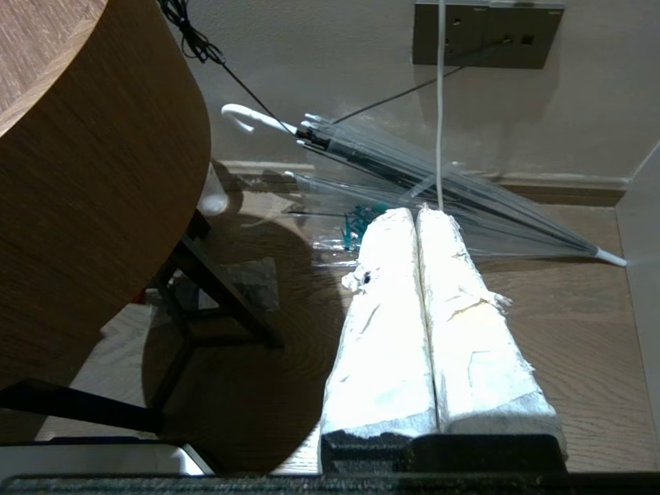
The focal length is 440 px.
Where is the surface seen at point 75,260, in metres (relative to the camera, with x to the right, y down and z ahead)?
(-0.154, 0.008, 0.286)

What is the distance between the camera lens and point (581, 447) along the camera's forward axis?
2.099ft

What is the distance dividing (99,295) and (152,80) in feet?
0.488

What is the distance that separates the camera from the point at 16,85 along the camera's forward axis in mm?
244

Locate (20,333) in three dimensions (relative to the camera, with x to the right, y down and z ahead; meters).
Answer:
(-0.189, 0.053, 0.290)

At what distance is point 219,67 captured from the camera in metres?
0.652

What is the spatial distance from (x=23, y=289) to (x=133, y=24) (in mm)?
171

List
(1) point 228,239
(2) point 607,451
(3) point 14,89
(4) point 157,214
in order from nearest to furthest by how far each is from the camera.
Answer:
1. (3) point 14,89
2. (4) point 157,214
3. (2) point 607,451
4. (1) point 228,239

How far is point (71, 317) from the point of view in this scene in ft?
1.014

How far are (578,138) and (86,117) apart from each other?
68.1 cm

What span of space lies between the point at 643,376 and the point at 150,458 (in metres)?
0.714

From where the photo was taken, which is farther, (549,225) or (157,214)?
(549,225)

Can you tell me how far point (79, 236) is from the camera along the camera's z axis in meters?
0.281

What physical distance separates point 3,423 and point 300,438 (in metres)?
0.484

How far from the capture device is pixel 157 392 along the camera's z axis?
71.3cm

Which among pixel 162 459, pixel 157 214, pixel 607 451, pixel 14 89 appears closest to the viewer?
pixel 14 89

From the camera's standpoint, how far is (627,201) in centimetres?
74.2

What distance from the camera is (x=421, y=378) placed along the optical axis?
0.076 m

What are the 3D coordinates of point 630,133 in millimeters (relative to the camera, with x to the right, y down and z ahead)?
(466, -178, 644)

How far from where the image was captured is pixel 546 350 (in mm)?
700

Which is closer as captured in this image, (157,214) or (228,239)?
(157,214)

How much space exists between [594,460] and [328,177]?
614mm

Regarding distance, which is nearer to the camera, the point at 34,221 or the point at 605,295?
the point at 34,221
